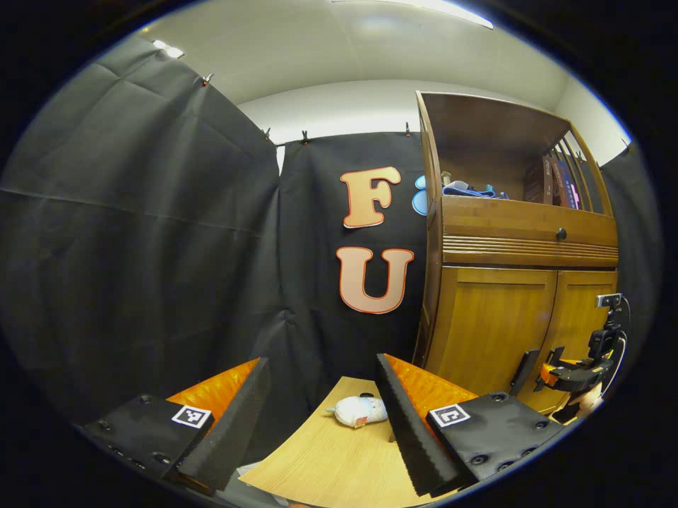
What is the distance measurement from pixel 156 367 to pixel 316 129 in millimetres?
1506

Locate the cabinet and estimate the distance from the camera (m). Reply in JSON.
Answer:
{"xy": [492, 324], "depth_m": 0.364}

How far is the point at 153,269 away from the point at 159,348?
238mm

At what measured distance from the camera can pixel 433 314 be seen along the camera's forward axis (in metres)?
0.420

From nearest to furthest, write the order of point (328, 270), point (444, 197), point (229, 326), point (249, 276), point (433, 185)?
1. point (444, 197)
2. point (433, 185)
3. point (229, 326)
4. point (249, 276)
5. point (328, 270)

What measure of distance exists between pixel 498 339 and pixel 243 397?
485mm

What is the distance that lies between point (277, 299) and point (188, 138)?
0.840 m

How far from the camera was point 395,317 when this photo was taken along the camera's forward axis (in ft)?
3.039

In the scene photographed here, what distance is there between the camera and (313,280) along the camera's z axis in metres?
1.072

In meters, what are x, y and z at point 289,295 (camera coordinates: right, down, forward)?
(-0.233, 0.229, 1.043)

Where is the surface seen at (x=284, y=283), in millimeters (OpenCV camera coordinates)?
(-261, 160, 1047)

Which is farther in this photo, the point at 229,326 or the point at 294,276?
the point at 294,276

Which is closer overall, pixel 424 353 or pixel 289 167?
pixel 424 353

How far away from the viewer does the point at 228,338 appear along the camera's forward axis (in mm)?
695

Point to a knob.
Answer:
[561,233]

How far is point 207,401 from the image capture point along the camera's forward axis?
0.075 m

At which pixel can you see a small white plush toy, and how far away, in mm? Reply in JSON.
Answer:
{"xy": [358, 410], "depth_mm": 531}

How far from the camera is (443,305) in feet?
1.304

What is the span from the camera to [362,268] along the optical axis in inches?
38.21

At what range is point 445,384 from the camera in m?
0.097
